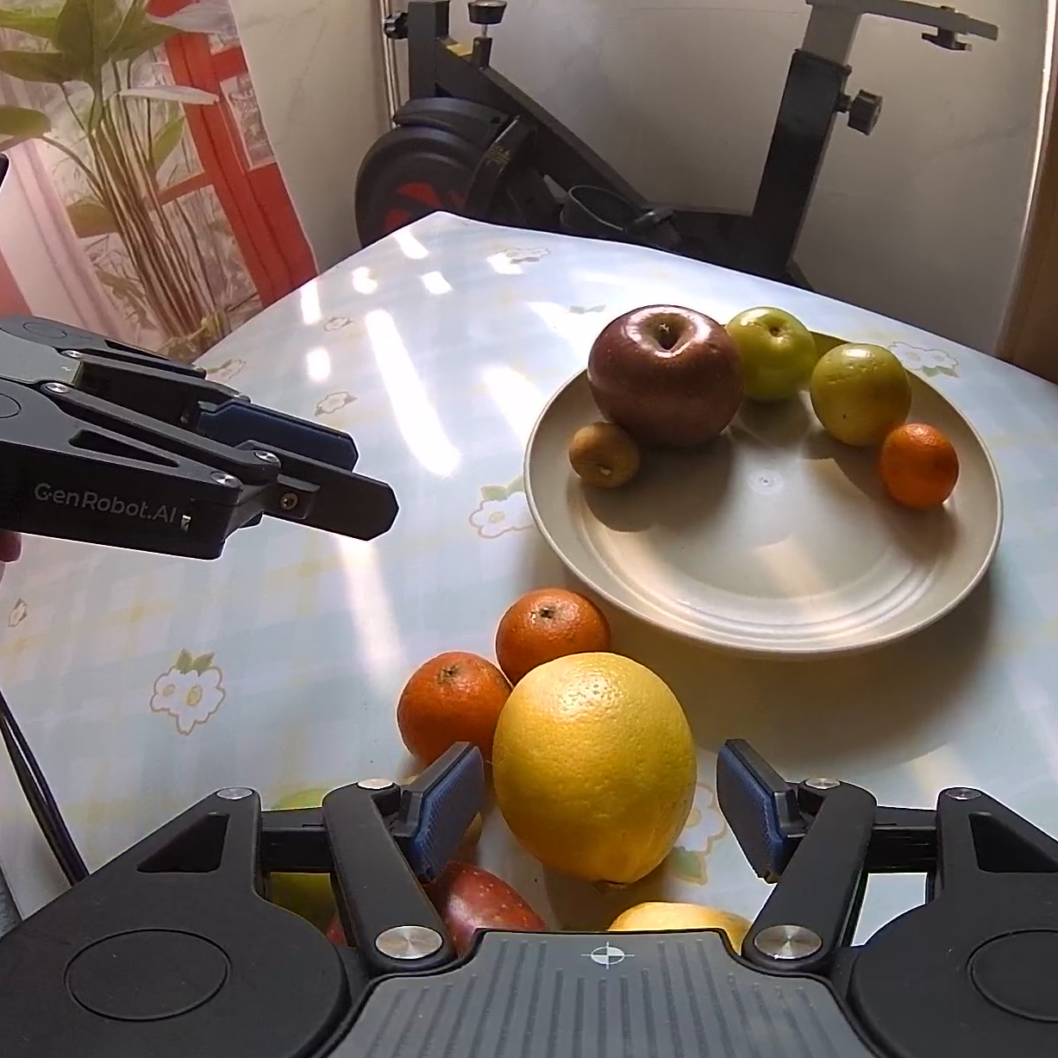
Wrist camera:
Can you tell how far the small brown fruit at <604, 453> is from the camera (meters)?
The small brown fruit at <604, 453> sits about 0.258 meters away.
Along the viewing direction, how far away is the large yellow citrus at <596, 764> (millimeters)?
It's about 153 millimeters away.
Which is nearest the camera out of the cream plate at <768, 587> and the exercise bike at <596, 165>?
The cream plate sits closer.
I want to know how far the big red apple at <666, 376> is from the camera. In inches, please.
The depth is 9.6 inches.
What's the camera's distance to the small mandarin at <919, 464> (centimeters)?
23.0 centimeters from the camera.
